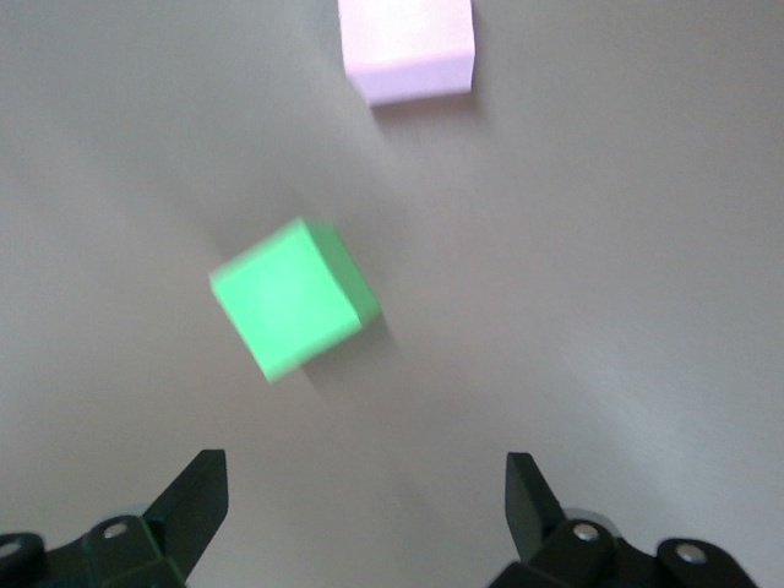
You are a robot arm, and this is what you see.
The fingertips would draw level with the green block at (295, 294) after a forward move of 8.7 centimeters.
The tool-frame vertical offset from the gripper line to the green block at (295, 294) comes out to 5.7 centimeters up.
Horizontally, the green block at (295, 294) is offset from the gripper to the left.
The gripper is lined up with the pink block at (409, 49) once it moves 1.7 centimeters to the right and 17.5 centimeters up.
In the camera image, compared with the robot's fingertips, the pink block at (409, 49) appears higher.
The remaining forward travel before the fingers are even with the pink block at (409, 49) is 7.5 centimeters.
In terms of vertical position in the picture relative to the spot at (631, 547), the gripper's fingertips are further up.
